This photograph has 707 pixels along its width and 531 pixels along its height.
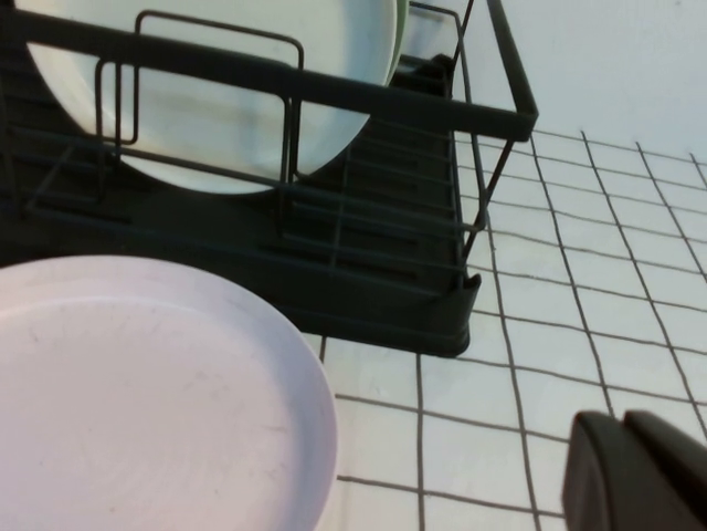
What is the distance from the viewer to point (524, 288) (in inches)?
16.79

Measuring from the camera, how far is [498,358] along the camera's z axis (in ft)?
1.227

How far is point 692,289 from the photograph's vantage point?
461 mm

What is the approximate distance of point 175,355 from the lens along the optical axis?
0.318 meters

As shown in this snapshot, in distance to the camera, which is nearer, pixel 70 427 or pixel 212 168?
pixel 70 427

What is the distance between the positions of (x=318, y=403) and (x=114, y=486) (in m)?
0.089

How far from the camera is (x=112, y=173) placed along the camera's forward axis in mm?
402

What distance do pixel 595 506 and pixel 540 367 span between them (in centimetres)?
29.2

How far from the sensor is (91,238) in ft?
1.154

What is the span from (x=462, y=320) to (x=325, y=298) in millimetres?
75

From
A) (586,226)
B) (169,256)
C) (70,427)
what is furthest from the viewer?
(586,226)

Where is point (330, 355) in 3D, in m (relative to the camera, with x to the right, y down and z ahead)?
(-0.007, 0.043, 0.350)

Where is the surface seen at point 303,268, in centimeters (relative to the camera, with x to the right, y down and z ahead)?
(-2.3, -0.3, 36.2)

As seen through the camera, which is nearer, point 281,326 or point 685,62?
point 281,326

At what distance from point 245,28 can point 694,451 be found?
345mm

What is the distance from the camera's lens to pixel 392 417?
1.080 feet

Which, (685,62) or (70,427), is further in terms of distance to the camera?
(685,62)

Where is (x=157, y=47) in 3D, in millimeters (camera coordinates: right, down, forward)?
(-79, -96, 285)

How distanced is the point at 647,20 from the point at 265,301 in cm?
40.5

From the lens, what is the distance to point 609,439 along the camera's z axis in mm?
100

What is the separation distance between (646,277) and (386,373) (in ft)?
0.727

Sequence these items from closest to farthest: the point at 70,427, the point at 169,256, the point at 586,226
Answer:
the point at 70,427
the point at 169,256
the point at 586,226

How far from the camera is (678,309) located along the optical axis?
44.1 centimetres
